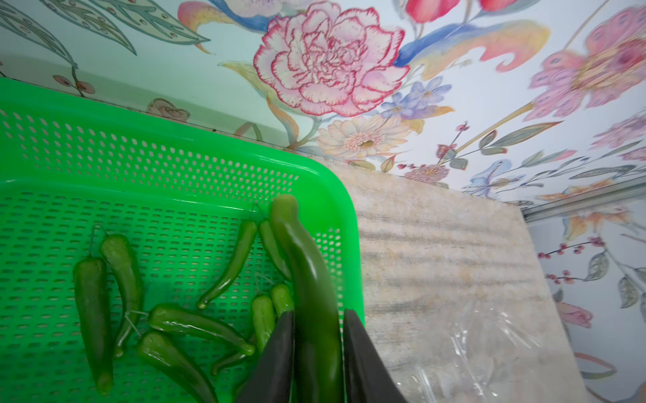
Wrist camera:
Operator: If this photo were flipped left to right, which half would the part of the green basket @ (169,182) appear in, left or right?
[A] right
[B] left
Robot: [A]
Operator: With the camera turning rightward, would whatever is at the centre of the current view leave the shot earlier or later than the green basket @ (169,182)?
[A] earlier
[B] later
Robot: [B]
